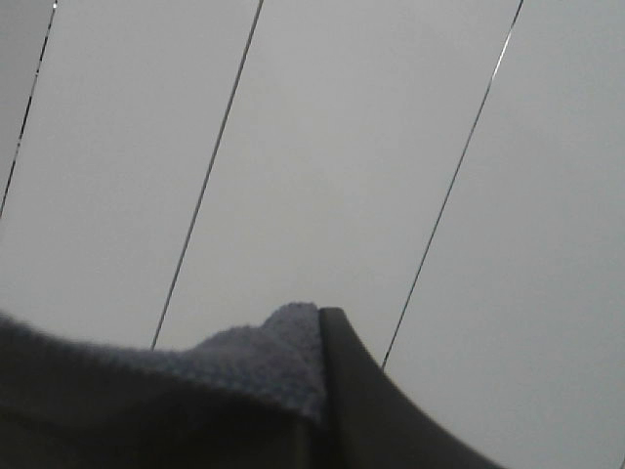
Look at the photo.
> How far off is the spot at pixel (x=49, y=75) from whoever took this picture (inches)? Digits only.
21.8
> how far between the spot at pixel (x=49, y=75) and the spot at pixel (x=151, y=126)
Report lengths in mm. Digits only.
125
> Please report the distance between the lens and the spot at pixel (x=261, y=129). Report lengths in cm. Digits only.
55.8
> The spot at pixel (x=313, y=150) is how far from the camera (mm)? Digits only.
565
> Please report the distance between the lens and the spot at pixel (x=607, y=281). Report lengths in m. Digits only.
0.578
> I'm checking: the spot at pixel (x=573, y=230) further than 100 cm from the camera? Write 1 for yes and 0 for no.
0
